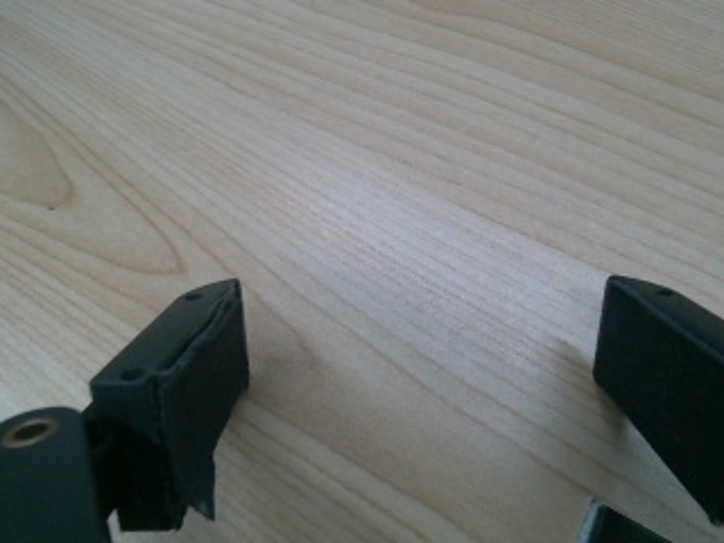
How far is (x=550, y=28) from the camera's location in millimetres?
160

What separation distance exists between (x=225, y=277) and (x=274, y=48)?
0.276 feet

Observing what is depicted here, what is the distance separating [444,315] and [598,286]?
3.7cm

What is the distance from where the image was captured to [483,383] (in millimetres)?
101

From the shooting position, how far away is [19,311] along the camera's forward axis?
11.3 centimetres

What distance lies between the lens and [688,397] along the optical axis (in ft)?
0.21

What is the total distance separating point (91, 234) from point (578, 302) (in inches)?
4.63

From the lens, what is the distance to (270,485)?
3.64 inches

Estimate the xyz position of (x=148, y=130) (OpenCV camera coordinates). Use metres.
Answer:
(-0.061, -0.040, 0.142)

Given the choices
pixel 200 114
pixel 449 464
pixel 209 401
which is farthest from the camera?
pixel 200 114

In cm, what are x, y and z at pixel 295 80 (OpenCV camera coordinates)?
(-2.0, -5.9, 15.1)

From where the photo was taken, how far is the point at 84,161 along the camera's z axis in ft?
0.45

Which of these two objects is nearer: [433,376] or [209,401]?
[209,401]

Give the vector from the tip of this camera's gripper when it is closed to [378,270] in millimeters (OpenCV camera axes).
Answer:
(-9, -7, 4)

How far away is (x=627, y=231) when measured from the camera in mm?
120

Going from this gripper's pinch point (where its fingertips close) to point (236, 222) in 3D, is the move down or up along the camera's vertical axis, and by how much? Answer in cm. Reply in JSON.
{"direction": "up", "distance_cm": 1.9}

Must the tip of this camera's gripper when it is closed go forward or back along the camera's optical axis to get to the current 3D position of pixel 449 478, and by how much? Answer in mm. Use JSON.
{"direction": "back", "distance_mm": 20}

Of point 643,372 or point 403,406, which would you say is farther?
point 403,406

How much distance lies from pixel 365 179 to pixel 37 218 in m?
0.08

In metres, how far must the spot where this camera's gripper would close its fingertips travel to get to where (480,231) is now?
0.02

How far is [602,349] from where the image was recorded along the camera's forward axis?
0.09 m

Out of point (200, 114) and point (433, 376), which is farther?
point (200, 114)

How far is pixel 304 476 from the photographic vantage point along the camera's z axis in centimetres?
9.3

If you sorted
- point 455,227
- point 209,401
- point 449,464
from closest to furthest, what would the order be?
1. point 209,401
2. point 449,464
3. point 455,227

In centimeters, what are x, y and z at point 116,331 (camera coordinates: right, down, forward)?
(-5.4, 1.3, 11.0)

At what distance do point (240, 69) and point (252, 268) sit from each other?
0.240ft
